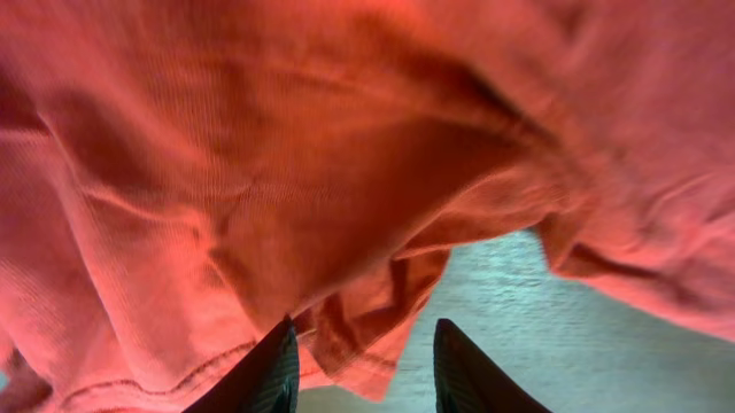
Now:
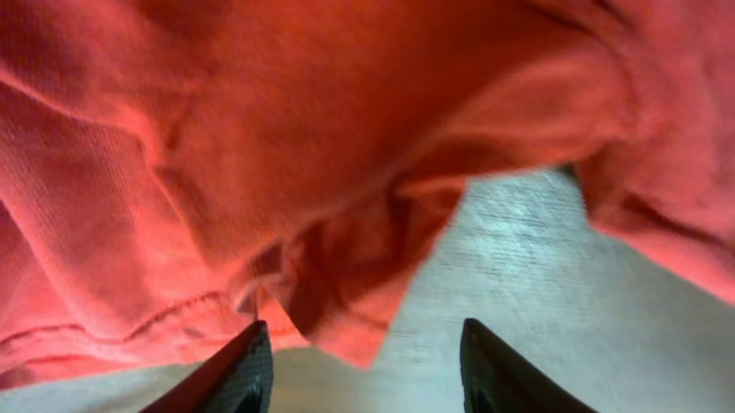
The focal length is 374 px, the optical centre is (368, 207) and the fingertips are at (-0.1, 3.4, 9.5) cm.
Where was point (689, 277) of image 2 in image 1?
[640, 306]
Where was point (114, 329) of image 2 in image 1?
[164, 382]
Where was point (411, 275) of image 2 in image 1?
[412, 321]
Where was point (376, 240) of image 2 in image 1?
[383, 294]
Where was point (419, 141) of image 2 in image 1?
[410, 225]
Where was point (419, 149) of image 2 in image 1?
[411, 230]
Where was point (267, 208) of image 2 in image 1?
[296, 276]
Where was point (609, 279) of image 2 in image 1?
[578, 311]
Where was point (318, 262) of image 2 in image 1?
[338, 316]
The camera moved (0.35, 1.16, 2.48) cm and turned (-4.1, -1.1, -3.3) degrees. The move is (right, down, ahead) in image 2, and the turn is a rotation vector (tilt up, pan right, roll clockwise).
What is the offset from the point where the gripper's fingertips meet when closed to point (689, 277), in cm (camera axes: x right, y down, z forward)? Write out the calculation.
Same point in image 1: (640, 306)
Lens distortion: small
Without the rotation = (640, 306) rotated by (4.1, 1.1, 3.3) degrees = (641, 295)
Shift in x = 641 − 689 = -48 px
Pixels from centre = 641 − 368 = 273 px
Depth = (focal length × move right − pixels from centre × move ahead) / shift = (374 × 0.35 − 273 × 2.48) / (-48) = (130.9 − 677.04) / (-48) = -546.14 / (-48) = 11.4 cm
Right of the camera = (x − centre x) × depth / focal length = (689 − 368) × 11.4 / 374 = 9.8 cm
Down from the camera = (y − centre y) × depth / focal length = (277 − 207) × 11.4 / 374 = 2.1 cm
Offset = (right, down, depth) − fingertips = (9.8, 2.1, 11.4) − (-0.1, 3.4, 9.5) = (9.9, -1.3, 1.9) cm
Would the fingertips close on that exact spot? no
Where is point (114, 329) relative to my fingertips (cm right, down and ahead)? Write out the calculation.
Same point in image 1: (164, 382)
Lens distortion: small
Without the rotation = (164, 382) rotated by (4.1, 1.1, 3.3) degrees = (170, 338)
Shift in x = 170 − 114 = 56 px
Pixels from centre = 170 − 368 = -198 px
Depth = (focal length × move right − pixels from centre × move ahead) / shift = (374 × 0.35 − (-198) × 2.48) / 56 = (130.9 − (-491.04)) / 56 = 621.94 / 56 = 11.1 cm
Right of the camera = (x − centre x) × depth / focal length = (114 − 368) × 11.1 / 374 = -7.5 cm
Down from the camera = (y − centre y) × depth / focal length = (329 − 207) × 11.1 / 374 = 3.6 cm
Offset = (right, down, depth) − fingertips = (-7.5, 3.6, 11.1) − (-0.1, 3.4, 9.5) = (-7.4, 0.2, 1.6) cm
Would the fingertips close on that exact spot? no
